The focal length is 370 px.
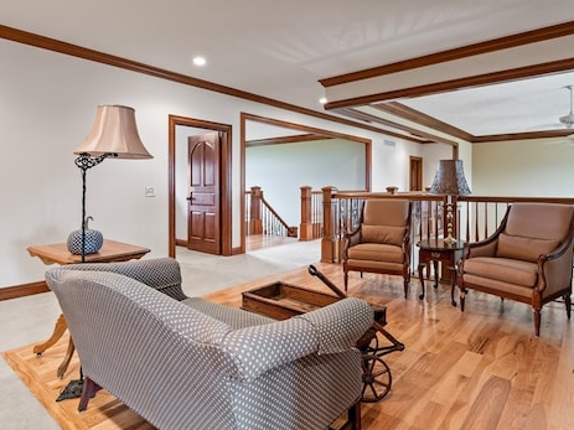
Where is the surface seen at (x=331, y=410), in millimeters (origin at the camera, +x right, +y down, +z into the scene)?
(174, 748, 1437)

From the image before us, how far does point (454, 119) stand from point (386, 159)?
212 cm

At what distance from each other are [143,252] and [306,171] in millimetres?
7331

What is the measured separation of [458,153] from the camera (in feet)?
29.0

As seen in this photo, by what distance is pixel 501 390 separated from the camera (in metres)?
1.98

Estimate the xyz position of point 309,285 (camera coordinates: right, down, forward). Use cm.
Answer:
(26, 78, 413)

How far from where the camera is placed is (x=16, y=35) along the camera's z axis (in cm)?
340

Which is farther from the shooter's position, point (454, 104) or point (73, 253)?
point (454, 104)

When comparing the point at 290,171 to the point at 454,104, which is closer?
the point at 454,104

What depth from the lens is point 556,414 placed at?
178cm

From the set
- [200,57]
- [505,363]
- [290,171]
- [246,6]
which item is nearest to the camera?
[505,363]

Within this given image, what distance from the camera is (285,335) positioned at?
111 cm

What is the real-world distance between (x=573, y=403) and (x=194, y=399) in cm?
190

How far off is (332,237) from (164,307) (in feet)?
13.2

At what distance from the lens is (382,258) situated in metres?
3.69

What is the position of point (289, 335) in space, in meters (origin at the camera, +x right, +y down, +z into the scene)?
(0.01, 0.36, 1.12)

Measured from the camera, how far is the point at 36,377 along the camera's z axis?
2211 millimetres

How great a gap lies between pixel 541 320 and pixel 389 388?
69.1 inches

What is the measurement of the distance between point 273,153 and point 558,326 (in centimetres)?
807

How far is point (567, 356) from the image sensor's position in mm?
2344

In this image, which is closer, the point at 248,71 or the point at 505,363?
the point at 505,363

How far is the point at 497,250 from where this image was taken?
3.32m

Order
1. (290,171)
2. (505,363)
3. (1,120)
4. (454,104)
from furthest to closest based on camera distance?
(290,171) > (454,104) > (1,120) > (505,363)
